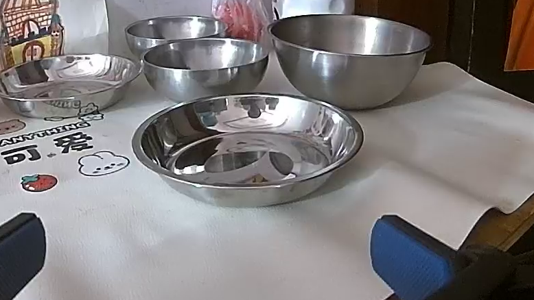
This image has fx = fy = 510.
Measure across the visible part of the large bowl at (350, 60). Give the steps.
Physical size ≈ 13.7 cm
Edge pixels: (277, 59), (420, 65)
Apparent size = √((420 − 277)² + (65 − 59)²) = 143 px
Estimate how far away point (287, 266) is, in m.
0.271
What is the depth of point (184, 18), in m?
0.686
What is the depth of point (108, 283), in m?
0.261
